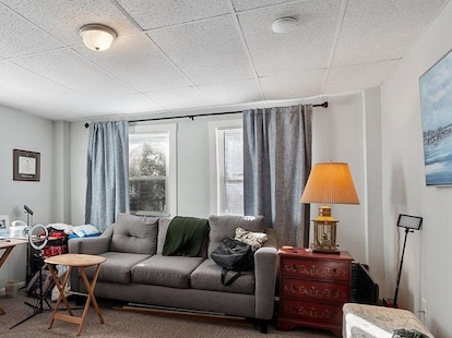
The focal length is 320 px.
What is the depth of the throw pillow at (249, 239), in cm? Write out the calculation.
Opposite edges: (234, 235), (266, 242)
Real span ~ 32.6 cm
Span in the image = sqrt((266 - 234)**2 + (242 - 235)**2) = 33 px
Depth = focal length * real span / span in the image = 320 * 32.6 / 33 = 316.1 cm
